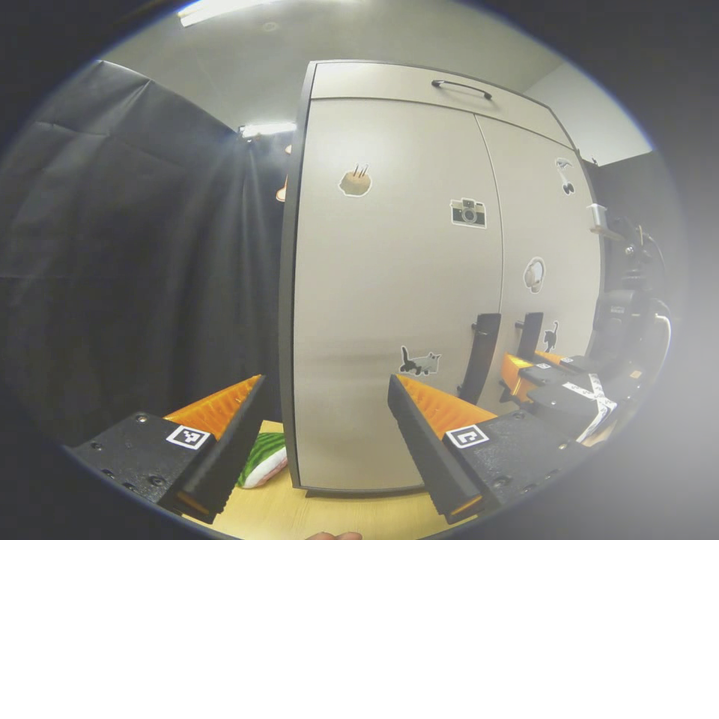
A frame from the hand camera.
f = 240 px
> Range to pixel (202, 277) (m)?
0.712 meters
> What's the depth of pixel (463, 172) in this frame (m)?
0.257 meters
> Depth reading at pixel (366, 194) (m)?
0.258 meters
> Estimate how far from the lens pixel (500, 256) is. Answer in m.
0.254 meters
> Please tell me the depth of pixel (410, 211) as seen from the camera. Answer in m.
0.258 meters
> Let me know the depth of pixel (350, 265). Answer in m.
0.256 meters
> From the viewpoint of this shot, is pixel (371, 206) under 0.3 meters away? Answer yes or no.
Yes
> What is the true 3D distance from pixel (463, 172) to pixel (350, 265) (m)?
0.192 meters
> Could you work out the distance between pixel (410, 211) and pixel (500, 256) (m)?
0.126 meters
